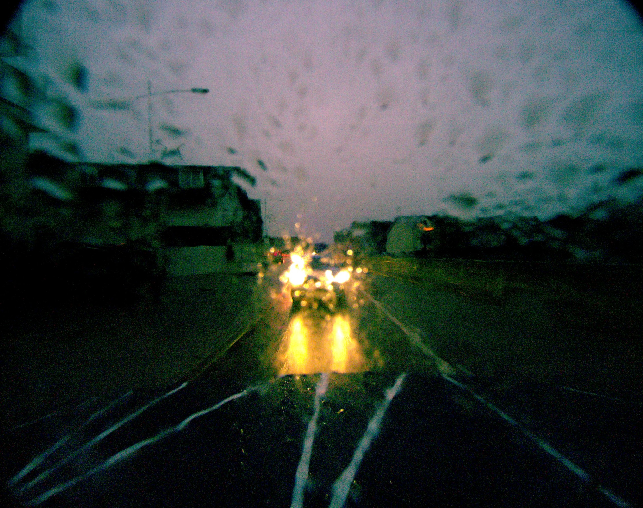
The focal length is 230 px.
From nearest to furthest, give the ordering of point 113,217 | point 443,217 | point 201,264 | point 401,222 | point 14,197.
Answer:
point 14,197 < point 201,264 < point 113,217 < point 443,217 < point 401,222

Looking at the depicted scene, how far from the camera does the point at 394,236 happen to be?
54.1m

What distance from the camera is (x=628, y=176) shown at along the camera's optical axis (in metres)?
13.3

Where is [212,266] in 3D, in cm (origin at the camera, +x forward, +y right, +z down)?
(1743, -804, 94)

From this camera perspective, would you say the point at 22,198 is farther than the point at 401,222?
No

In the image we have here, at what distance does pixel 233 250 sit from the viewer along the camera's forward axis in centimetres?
2019

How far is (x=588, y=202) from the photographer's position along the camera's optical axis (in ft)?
40.0

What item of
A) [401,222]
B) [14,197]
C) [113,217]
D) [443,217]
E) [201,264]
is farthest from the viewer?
[401,222]

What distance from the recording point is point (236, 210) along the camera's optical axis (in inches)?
1052

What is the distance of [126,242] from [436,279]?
925 inches

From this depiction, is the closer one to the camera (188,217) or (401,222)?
(188,217)

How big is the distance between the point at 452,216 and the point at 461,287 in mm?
36925

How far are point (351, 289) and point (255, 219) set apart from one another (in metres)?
32.0

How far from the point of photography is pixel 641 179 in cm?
1237

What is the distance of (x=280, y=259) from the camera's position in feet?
131

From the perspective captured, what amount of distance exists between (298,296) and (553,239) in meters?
38.5

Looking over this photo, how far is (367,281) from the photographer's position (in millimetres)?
13845

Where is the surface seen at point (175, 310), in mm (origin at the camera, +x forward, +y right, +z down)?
(6989, -4324, 1685)

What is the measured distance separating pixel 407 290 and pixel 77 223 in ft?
84.1

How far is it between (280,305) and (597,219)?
17660 mm

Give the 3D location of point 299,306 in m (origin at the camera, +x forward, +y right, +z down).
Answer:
(7.21, -0.67, 1.62)

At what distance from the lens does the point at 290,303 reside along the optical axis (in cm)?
750

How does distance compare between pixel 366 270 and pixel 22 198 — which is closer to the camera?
pixel 22 198
